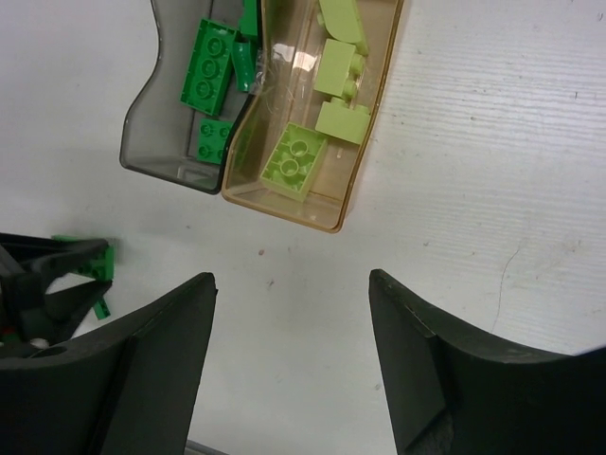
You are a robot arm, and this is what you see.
> Sweeping a vertical line from the image's left edge toward its right, would it reach the lime yellow-green lego at pixel [342, 122] before the tiny dark green lego at pixel [213, 136]?
No.
> If the image were wrongly displayed as its mirror image, which way would one look from the tiny dark green lego at pixel [213, 136] to find the lime yellow-green lego at pixel [342, 122], left or right?
Left.
